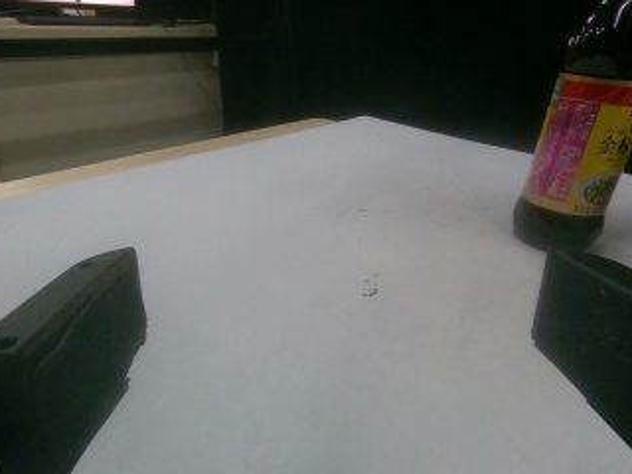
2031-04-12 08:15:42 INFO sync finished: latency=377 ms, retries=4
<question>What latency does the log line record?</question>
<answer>The log line records a latency of 377 ms.</answer>
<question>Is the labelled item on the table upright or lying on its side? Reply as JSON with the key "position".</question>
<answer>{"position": "upright"}</answer>
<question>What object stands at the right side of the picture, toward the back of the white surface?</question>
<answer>A dark bottle with a colourful label</answer>
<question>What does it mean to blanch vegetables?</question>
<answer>It means briefly boiling them and then cooling them quickly in ice water.</answer>
<question>The point at (105, 447) and the bottle @ (587, 149): which is further from the camera?</question>
<answer>the bottle @ (587, 149)</answer>
<question>Can you tell if the point at (20, 407) is closer to the camera than the point at (234, 129)? (yes/no)</question>
<answer>yes</answer>
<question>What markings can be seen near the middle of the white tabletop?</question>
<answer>There are a few small dark specks or scuffs on it.</answer>
